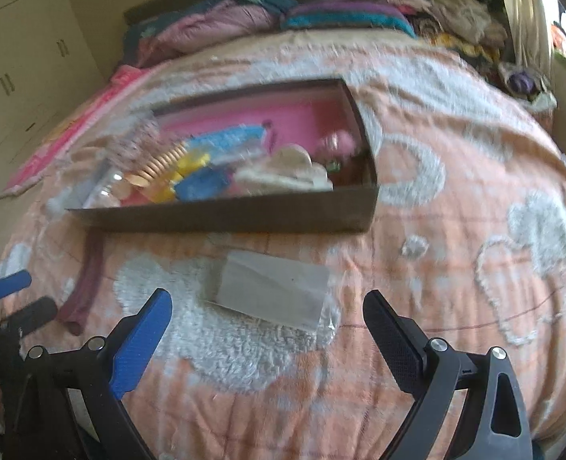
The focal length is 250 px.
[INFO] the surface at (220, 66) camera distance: 53.2 centimetres
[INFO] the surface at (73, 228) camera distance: 22.7 centimetres
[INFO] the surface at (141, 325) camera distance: 7.7 centimetres
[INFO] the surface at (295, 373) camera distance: 12.4 centimetres
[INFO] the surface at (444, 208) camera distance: 16.2 centimetres
